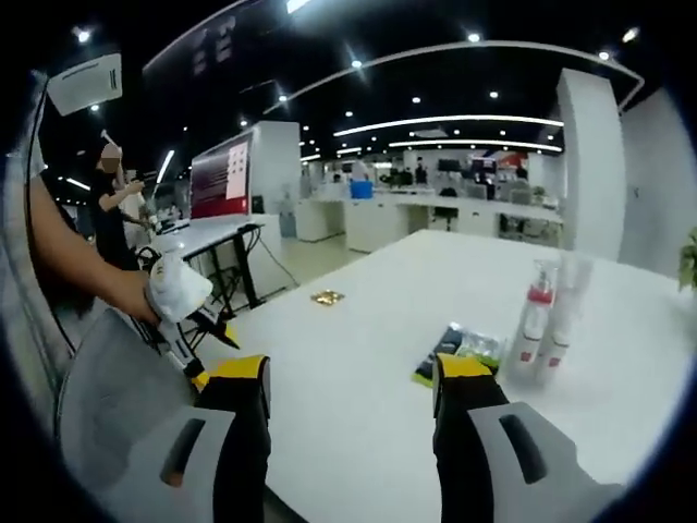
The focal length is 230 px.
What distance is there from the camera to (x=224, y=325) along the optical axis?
321mm

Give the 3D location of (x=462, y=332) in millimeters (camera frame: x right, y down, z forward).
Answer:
(200, 135, 367)

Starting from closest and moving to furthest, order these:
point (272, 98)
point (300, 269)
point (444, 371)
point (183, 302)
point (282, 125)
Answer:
point (444, 371), point (183, 302), point (300, 269), point (272, 98), point (282, 125)

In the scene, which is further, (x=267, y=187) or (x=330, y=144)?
(x=330, y=144)

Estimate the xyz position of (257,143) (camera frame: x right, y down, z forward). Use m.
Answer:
(-1.956, -2.402, 4.120)

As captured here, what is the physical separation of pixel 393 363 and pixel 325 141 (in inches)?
233.37

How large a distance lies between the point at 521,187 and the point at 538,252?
11.015ft

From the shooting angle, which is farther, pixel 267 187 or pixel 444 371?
pixel 267 187

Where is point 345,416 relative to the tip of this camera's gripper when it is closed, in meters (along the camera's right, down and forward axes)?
(-0.018, 0.140, 0.108)

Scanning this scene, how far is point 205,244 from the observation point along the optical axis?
40.6 cm

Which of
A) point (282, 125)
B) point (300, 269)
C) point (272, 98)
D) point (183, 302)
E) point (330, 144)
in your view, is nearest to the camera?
point (183, 302)

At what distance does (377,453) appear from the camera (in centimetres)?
18.2

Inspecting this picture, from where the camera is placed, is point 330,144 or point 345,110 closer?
point 345,110

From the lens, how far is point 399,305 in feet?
1.601

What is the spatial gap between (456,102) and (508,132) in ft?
5.928

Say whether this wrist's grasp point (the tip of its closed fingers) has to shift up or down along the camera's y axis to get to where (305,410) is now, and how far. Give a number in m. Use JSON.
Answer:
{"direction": "down", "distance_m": 0.140}

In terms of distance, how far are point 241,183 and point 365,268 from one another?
43.5cm

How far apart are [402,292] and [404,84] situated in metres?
4.282

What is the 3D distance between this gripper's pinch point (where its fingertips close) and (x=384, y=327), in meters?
0.302

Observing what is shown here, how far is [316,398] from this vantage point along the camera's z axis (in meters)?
0.266

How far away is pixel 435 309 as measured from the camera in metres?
0.455

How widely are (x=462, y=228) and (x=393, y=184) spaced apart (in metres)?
3.443

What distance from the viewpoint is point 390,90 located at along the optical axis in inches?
139.41

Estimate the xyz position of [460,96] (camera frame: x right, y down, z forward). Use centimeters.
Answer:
(209.5, -311.3, 327.0)

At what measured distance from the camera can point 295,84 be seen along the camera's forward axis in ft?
10.024

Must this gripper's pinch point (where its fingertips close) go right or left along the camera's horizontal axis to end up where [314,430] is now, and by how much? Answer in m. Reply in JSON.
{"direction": "left", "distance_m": 0.055}

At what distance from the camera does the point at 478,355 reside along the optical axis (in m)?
0.302
